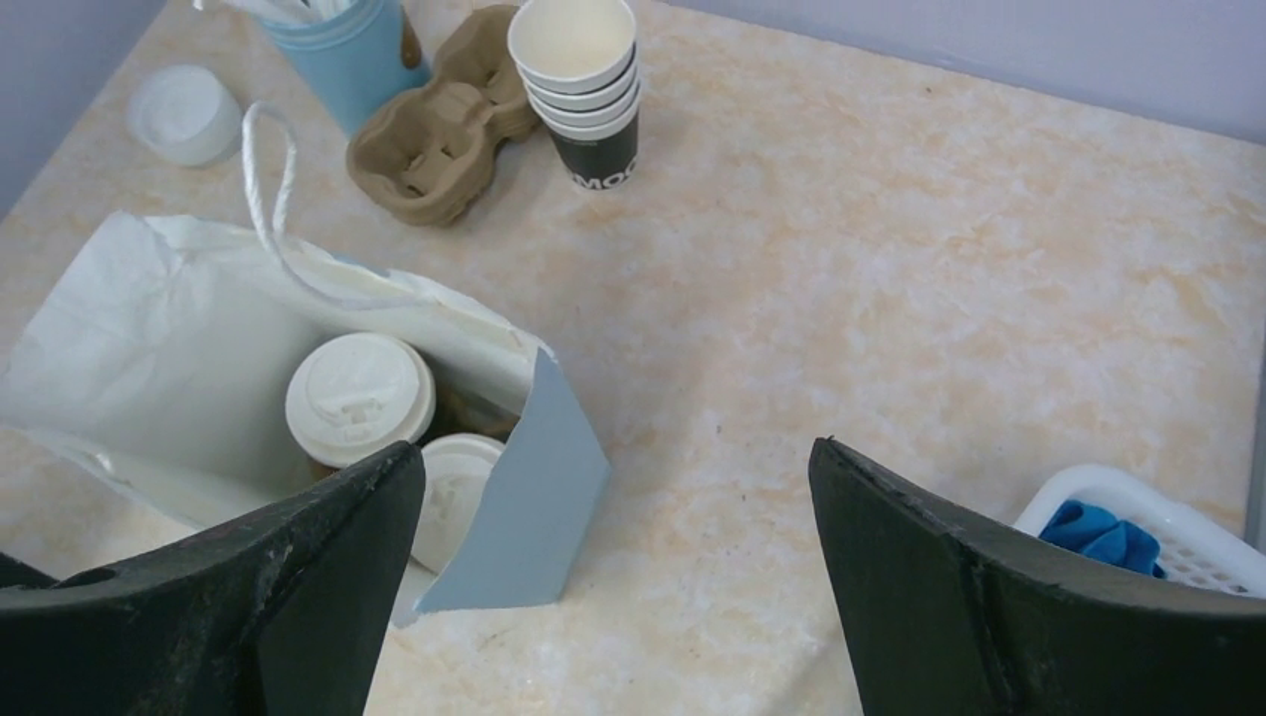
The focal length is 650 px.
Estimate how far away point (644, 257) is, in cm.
56.5
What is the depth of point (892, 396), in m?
0.51
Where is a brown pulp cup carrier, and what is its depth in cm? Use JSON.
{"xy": [424, 145], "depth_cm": 58.1}
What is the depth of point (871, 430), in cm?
50.3
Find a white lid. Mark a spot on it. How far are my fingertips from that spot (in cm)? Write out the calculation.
Where the fingertips would meet: pixel (616, 451), depth ≈ 14.9 cm
White lid: pixel (362, 384), depth ≈ 40.4 cm
Ahead = object depth − fingertip depth = 40.4 − 14.9 = 25.5 cm
Right of the fingertips ≈ -16.6 cm
Down from the fingertips ≈ -0.7 cm
Distance = √(ahead² + right² + down²) = √(25.5² + (-16.6)² + (-0.7)²) = 30.4 cm
